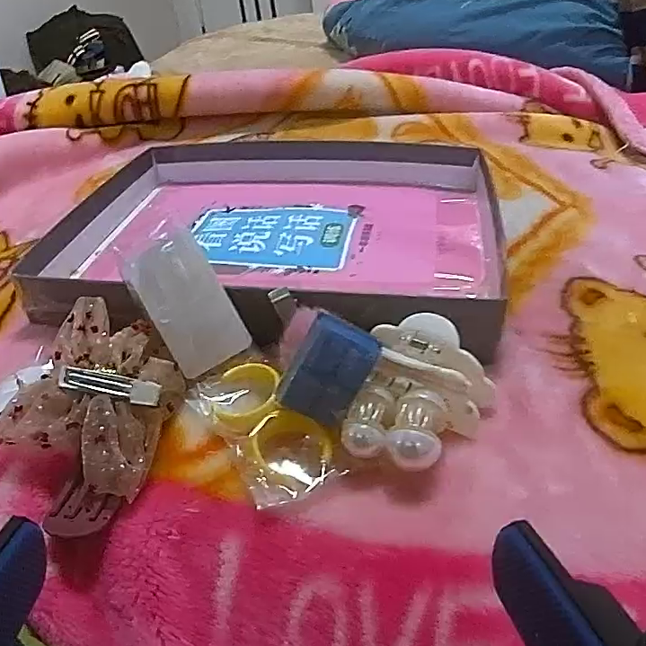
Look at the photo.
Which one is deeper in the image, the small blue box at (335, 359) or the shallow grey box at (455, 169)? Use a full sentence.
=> Between the shallow grey box at (455, 169) and the small blue box at (335, 359), the object deeper in the scene is the shallow grey box.
